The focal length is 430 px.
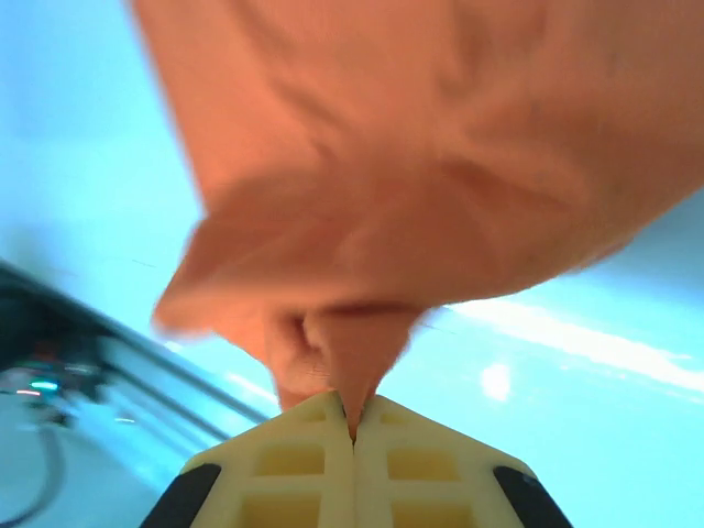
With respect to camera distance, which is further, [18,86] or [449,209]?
[18,86]

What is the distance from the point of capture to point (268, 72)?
0.601 ft

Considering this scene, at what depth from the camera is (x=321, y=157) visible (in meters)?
0.182

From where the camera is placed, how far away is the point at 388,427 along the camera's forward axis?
7.6 centimetres

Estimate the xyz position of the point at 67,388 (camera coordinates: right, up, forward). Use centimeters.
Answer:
(-23.7, -10.5, 36.0)

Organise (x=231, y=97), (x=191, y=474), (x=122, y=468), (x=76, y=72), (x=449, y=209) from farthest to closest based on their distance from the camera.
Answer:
1. (x=122, y=468)
2. (x=76, y=72)
3. (x=231, y=97)
4. (x=449, y=209)
5. (x=191, y=474)

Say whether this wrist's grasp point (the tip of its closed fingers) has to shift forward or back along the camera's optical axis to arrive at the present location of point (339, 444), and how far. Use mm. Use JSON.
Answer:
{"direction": "back", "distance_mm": 25}

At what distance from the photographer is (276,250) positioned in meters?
0.184

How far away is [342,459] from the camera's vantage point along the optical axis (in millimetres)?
65

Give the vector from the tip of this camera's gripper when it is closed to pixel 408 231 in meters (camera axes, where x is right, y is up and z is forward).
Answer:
(0.020, 0.045, 0.061)

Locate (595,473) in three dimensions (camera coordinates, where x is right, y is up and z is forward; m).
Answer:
(0.087, -0.074, 0.152)

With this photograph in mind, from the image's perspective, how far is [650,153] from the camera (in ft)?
0.399

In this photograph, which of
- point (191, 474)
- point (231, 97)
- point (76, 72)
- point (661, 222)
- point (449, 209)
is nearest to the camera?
point (191, 474)

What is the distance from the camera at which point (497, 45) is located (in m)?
0.136

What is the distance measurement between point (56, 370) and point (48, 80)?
23.0 cm

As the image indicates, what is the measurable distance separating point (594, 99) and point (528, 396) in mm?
103

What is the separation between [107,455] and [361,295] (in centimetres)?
33.4

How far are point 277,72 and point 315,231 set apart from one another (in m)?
0.069

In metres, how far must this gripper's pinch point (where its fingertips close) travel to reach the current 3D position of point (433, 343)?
0.087

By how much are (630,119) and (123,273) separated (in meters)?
0.287

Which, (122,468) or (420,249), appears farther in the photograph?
(122,468)

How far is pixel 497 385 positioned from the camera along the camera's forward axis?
164 mm

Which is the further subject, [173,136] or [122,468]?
[122,468]

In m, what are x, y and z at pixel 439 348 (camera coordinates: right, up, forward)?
(0.036, -0.034, 0.174)

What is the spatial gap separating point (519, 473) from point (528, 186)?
101 mm

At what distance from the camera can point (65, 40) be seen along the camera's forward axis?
0.262 m

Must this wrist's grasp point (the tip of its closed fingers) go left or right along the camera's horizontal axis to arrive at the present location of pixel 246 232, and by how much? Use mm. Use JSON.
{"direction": "left", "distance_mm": 49}
